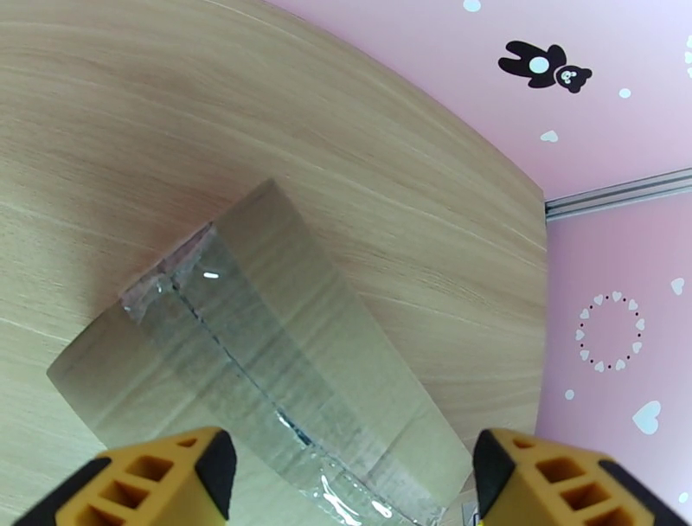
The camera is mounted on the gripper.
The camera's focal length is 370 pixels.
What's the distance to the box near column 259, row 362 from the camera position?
14.5 cm, roughly.
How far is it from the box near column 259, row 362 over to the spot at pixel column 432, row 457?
About 12.6 cm.
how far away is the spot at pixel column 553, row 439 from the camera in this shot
Its depth is about 63.4 cm.
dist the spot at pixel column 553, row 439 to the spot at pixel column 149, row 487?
Close to 82.2 cm.
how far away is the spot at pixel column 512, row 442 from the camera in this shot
It's about 7.7 cm away.
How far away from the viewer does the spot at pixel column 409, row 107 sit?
It's 47.4 cm away.
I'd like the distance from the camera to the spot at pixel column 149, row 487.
5.5 cm.
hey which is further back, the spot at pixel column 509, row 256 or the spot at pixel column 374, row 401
It's the spot at pixel column 509, row 256.
